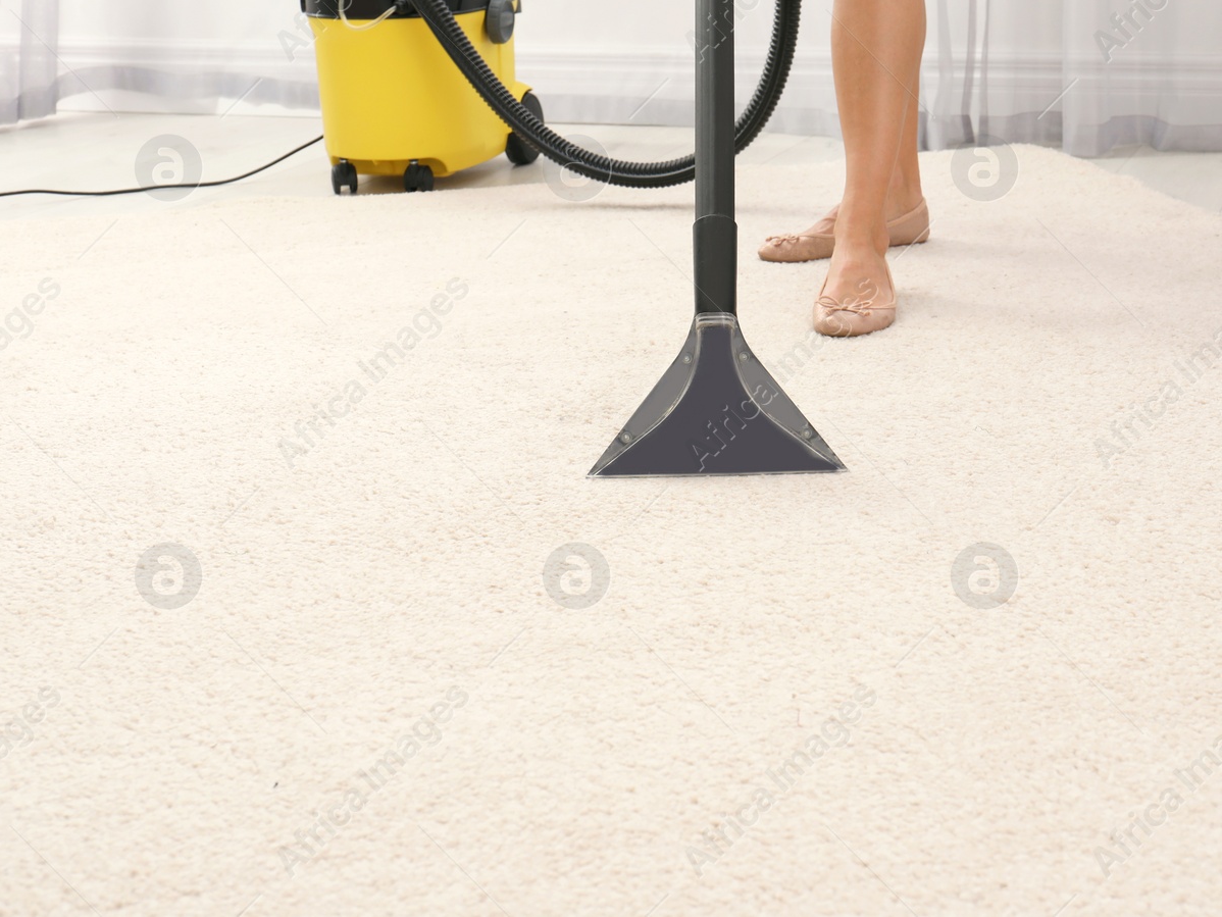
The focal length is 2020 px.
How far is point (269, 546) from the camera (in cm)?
184.4
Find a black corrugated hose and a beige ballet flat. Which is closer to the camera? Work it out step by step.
Black corrugated hose: at (524, 114), depth ≈ 294.4 cm
Beige ballet flat: at (824, 240), depth ≈ 261.4 cm
Compare the depths: 261.4 < 294.4
Answer: beige ballet flat
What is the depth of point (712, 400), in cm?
196.7
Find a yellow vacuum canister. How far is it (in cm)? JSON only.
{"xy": [398, 44], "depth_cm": 292.3}
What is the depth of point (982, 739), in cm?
162.4
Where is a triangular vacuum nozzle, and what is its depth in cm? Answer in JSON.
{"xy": [716, 418], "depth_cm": 197.1}
